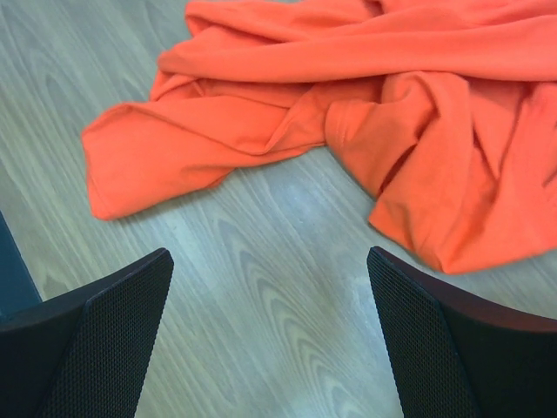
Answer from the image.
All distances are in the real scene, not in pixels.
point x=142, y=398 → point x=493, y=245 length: 13 in
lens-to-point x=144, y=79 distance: 14 in
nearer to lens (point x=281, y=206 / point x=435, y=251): Point x=435, y=251
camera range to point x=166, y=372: 12 in
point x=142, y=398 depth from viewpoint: 12 in
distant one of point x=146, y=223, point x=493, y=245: Point x=146, y=223
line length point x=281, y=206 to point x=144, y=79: 8 in
